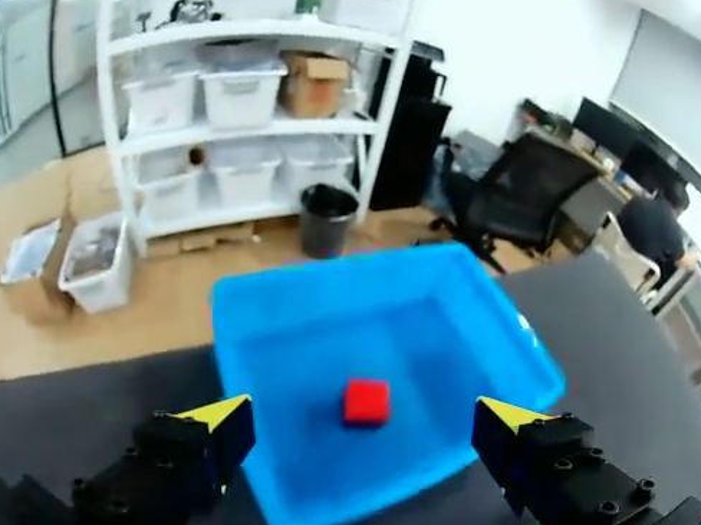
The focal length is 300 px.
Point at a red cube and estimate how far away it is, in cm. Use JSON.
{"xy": [365, 400], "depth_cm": 20.0}
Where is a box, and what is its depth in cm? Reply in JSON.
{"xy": [315, 495], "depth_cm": 17.4}
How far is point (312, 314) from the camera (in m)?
0.253
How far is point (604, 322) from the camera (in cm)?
37.8
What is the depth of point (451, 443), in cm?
21.8
